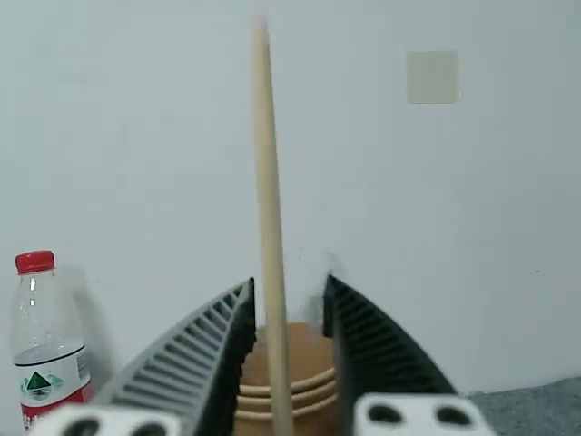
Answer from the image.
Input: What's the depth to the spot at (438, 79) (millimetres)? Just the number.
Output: 446
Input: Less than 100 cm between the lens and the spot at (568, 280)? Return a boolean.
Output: True
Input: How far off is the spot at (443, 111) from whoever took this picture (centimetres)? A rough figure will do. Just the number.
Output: 45
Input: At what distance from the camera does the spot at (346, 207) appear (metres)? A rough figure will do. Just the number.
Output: 0.45
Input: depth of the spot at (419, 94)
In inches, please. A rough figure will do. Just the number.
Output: 18
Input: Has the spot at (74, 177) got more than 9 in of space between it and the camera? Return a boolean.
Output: True
